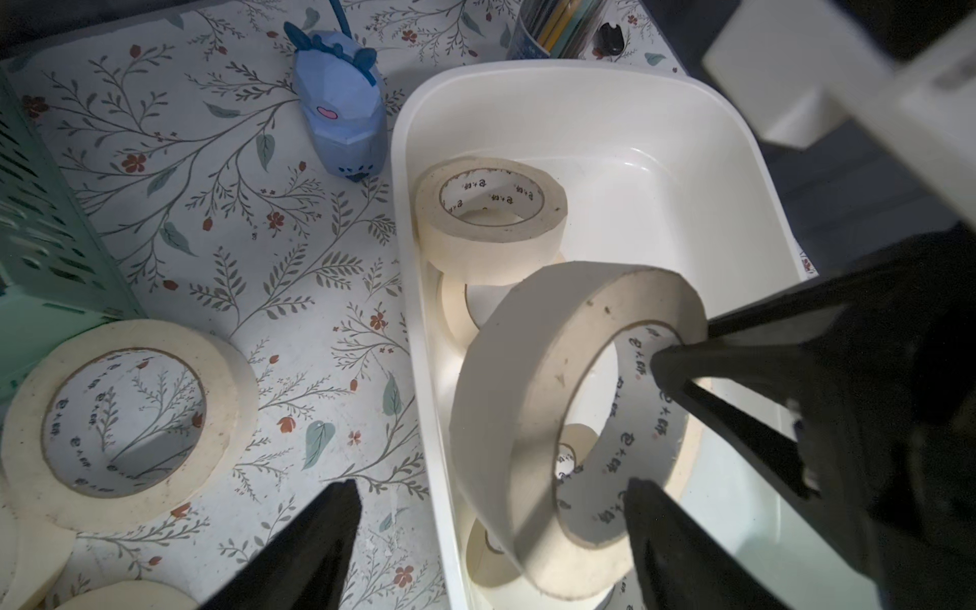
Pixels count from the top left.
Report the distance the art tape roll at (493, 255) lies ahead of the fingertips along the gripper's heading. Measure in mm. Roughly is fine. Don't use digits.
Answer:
one hundred fifty-seven millimetres
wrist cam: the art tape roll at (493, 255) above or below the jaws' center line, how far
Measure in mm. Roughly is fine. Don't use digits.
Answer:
eleven millimetres up
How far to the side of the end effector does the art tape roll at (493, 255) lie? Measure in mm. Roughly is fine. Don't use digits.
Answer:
four millimetres to the right
